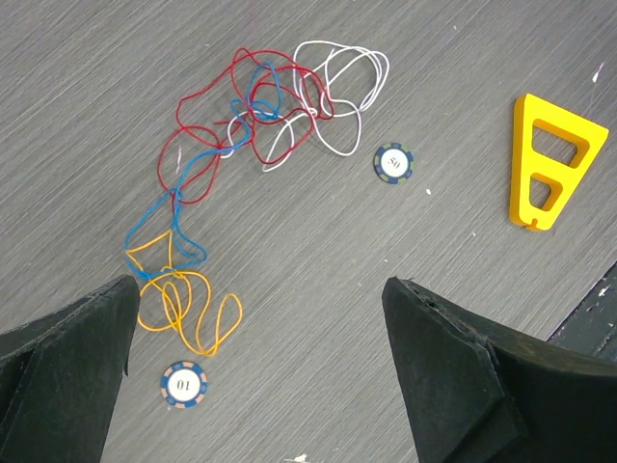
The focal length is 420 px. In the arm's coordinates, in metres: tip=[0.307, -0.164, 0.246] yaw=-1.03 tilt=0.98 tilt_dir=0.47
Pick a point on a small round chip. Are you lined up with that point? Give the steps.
Small round chip: pixel (185, 376)
Where the gripper would land if lowered straight down: (243, 279)
Error right in the image ≈ -0.050 m
Error up in the image ≈ -0.085 m
Image right, in the arm's axes = (cos(yaw), sin(yaw)) = (cos(-1.03), sin(-1.03)) = (0.515, -0.857)
Image up, in the arm's axes = (-sin(yaw), cos(yaw)) = (0.857, 0.515)
Move = error right * image right + error up * image up = -0.050 * (0.515, -0.857) + (-0.085) * (0.857, 0.515) = (-0.099, -0.001) m
Target = tip + move = (0.307, -0.164) + (-0.099, -0.001) = (0.208, -0.165) m
Distance to move = sqrt((-0.099)^2 + (-0.001)^2) = 0.099 m
Lined up (within 0.02 m)? 0.099 >= 0.02, so no
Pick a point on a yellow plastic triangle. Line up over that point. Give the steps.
Yellow plastic triangle: pixel (537, 113)
Where the gripper would land if lowered straight down: (243, 279)
Error right in the image ≈ 0.290 m
Error up in the image ≈ 0.164 m
Image right, in the arm's axes = (cos(yaw), sin(yaw)) = (cos(-1.03), sin(-1.03)) = (0.515, -0.857)
Image up, in the arm's axes = (-sin(yaw), cos(yaw)) = (0.857, 0.515)
Move = error right * image right + error up * image up = 0.290 * (0.515, -0.857) + 0.164 * (0.857, 0.515) = (0.290, -0.164) m
Target = tip + move = (0.307, -0.164) + (0.290, -0.164) = (0.597, -0.328) m
Distance to move = sqrt(0.290^2 + (-0.164)^2) = 0.333 m
Lined up already (within 0.02 m)? 0.333 >= 0.02, so no
